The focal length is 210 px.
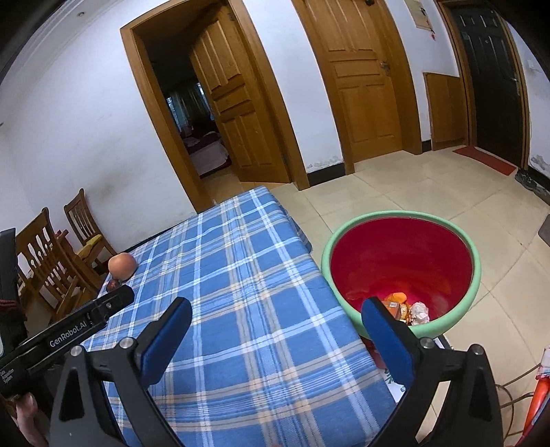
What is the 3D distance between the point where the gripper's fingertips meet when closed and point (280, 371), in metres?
0.112

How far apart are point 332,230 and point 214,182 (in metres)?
2.189

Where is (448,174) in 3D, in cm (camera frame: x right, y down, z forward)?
(146.7, -55.2, 129.0)

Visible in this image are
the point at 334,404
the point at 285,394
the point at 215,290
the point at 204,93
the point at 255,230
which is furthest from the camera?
the point at 204,93

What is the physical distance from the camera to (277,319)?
0.773ft

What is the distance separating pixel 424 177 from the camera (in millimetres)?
1363

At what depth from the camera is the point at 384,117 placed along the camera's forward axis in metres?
1.672

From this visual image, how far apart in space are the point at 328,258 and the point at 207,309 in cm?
19.0

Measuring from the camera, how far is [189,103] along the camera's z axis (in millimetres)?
3116

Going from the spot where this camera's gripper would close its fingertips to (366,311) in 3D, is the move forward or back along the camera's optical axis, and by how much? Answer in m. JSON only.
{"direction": "back", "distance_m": 0.026}

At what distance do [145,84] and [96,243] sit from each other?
140.0 cm

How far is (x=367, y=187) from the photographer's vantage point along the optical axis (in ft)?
4.888

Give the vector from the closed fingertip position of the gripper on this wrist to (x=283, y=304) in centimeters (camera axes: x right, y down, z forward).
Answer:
(0.8, 4.4, 12.1)

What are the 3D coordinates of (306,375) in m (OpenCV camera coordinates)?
(0.029, 0.133, 0.172)

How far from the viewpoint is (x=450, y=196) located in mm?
1085

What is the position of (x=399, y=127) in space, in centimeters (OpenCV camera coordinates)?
(132.1, -119.8, 174.6)

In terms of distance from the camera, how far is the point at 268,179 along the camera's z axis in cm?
213.6

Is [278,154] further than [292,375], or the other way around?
[278,154]

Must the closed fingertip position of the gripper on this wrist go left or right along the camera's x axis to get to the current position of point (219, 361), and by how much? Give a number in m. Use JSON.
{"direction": "left", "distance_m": 0.067}

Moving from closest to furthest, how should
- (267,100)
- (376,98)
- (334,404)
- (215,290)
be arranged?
1. (334,404)
2. (215,290)
3. (267,100)
4. (376,98)

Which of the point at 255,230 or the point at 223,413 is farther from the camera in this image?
the point at 255,230

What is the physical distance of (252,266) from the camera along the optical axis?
325mm

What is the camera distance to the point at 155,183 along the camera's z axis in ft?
4.926

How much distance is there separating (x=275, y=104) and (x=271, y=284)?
149.3 cm

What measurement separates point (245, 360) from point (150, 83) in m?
1.810

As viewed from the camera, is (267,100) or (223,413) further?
(267,100)

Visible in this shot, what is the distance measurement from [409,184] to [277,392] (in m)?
1.661
